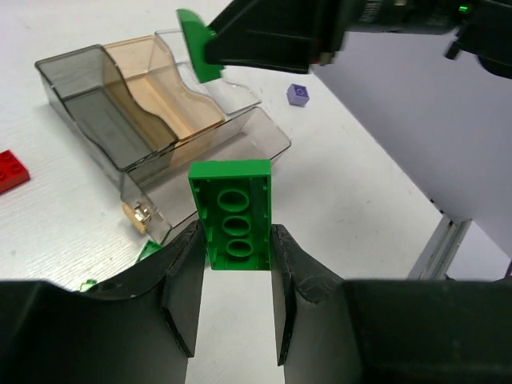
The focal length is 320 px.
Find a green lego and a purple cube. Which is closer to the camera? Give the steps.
Green lego: pixel (230, 190), depth ≈ 12.5 cm
Purple cube: pixel (298, 92), depth ≈ 57.7 cm
Comparison: 12.5 < 57.7
Closer to the camera: green lego
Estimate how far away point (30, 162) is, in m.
0.352
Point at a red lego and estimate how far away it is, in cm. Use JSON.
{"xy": [14, 175], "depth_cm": 32.2}
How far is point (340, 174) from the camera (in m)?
0.556
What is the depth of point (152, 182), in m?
0.402
